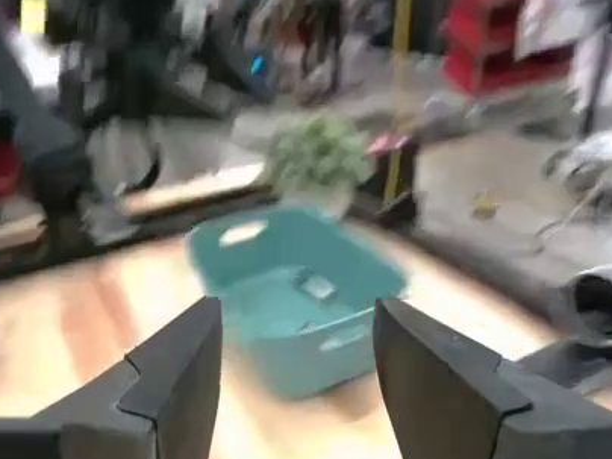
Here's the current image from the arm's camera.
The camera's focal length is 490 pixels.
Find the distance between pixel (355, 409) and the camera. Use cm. about 39.0 centimeters
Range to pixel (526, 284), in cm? about 51.5 centimeters
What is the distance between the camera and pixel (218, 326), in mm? about 96 millimeters
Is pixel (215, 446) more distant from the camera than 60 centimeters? no
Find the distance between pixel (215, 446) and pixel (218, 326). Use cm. about 30.0 centimeters
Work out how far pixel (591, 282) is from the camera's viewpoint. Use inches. about 15.8 inches
